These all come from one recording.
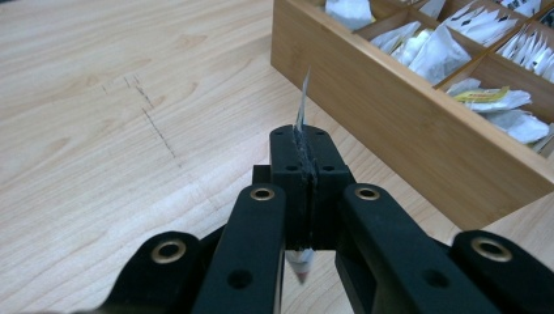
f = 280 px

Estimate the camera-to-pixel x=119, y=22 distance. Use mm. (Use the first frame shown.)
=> 321 millimetres
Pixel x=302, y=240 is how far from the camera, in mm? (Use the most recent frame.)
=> 92 millimetres
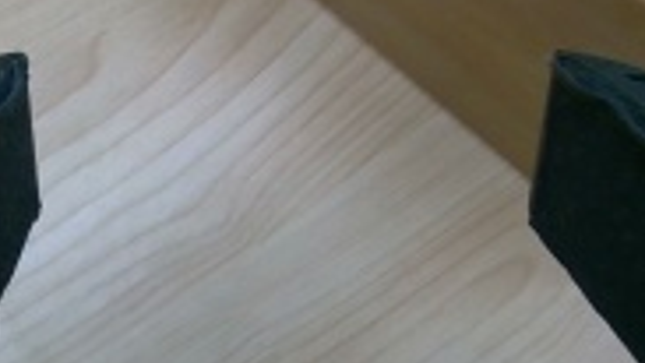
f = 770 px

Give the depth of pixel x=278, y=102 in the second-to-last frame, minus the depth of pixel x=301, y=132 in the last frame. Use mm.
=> 43 millimetres
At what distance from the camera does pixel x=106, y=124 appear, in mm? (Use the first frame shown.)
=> 238 millimetres
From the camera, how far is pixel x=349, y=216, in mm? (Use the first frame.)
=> 75 millimetres
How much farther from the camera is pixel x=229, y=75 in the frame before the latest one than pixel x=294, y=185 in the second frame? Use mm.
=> 69 millimetres
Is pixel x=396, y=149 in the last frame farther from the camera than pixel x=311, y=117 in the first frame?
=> no
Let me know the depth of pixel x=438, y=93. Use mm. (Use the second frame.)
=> 227 millimetres
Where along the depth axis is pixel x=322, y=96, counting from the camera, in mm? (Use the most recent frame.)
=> 227 millimetres
